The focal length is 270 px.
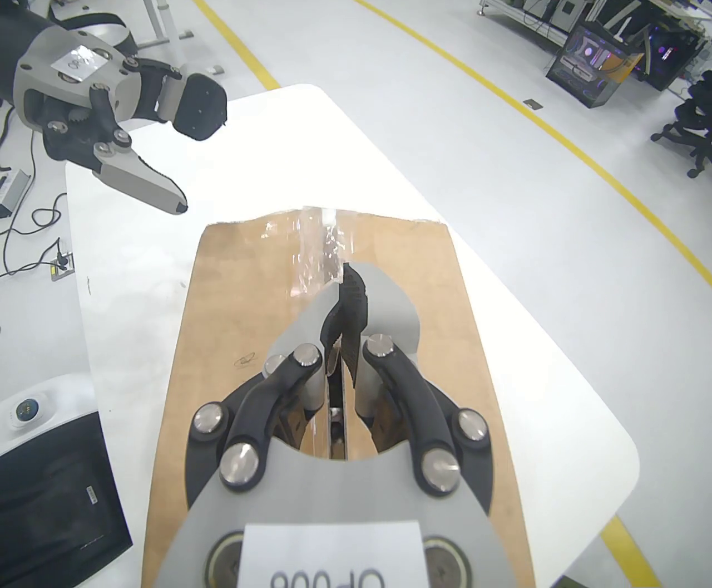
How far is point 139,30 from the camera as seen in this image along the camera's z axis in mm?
1922

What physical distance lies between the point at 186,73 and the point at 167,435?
269 mm

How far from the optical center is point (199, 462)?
6.1cm

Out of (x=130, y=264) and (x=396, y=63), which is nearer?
(x=130, y=264)

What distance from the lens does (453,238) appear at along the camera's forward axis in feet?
1.51

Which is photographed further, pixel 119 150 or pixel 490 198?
pixel 490 198

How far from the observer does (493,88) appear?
5.907ft

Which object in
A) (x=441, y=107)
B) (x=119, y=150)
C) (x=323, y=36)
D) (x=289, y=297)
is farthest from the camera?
(x=323, y=36)

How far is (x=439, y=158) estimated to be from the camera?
4.699 ft

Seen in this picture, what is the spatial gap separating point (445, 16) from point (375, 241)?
3.42 metres

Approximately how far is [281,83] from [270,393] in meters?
2.12

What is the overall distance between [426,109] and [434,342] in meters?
1.89

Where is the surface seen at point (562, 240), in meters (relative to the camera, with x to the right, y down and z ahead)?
(1.078, -0.227, 1.240)

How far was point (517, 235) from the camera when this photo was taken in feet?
4.05

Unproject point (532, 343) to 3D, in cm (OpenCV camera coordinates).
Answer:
(28.3, 8.5, 38.4)

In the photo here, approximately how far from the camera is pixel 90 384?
605 millimetres

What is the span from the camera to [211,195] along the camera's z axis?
1.594 feet

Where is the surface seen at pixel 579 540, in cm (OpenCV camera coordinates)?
(28.9, 30.5, 27.8)

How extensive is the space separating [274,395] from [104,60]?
24.3 cm

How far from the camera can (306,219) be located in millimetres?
260

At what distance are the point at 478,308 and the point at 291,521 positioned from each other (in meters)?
0.42

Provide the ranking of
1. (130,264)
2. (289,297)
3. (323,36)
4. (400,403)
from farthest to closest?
(323,36)
(130,264)
(289,297)
(400,403)
